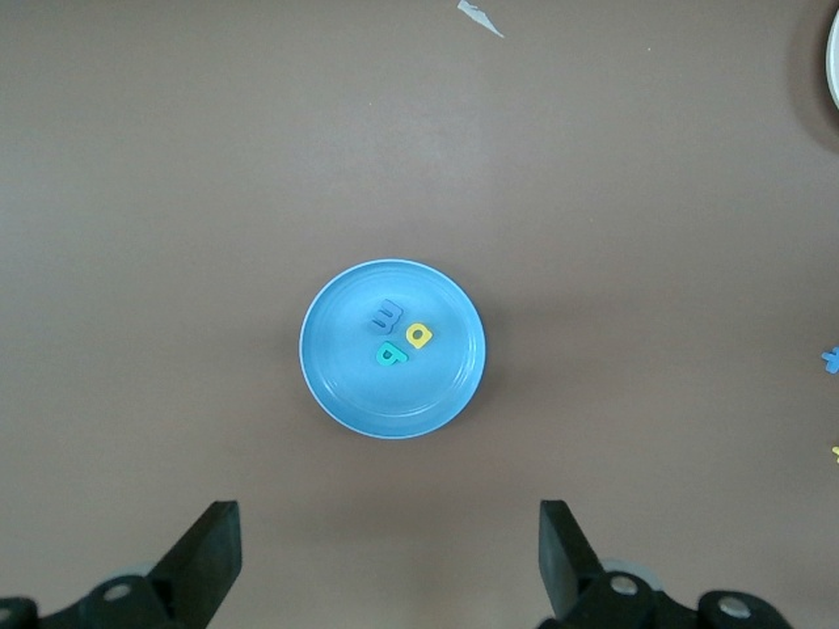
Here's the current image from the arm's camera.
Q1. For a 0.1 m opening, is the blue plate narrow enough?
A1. No

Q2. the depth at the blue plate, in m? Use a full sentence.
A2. The distance between the lens and the blue plate is 0.56 m.

